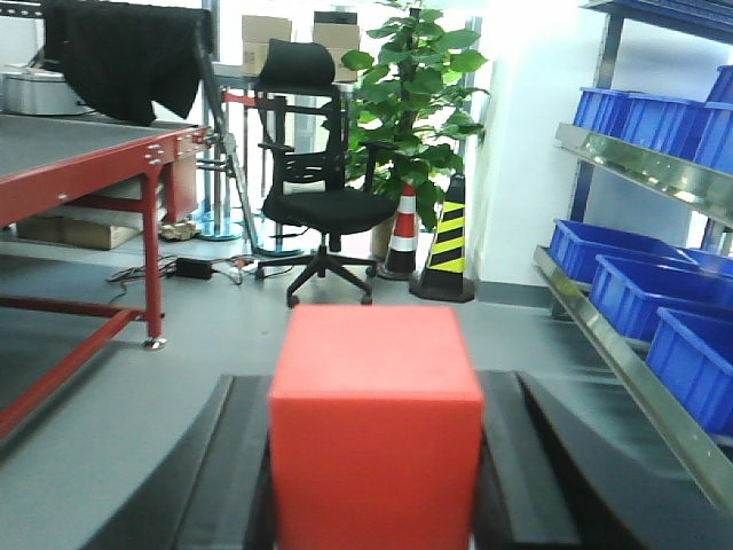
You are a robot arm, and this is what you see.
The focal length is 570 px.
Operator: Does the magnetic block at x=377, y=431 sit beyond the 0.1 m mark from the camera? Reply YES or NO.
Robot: NO
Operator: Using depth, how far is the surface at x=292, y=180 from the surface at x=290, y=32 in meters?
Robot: 0.92 m or so.
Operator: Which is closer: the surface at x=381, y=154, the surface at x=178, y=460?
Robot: The surface at x=178, y=460 is closer to the camera.
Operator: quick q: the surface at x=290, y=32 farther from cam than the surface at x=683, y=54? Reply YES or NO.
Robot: YES
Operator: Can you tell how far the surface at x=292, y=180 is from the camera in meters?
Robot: The camera is 2.79 m from the surface at x=292, y=180.
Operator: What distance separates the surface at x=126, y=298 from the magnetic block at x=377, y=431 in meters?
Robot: 2.73 m or so.
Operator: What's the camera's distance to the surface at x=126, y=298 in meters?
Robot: About 2.58 m from the camera.
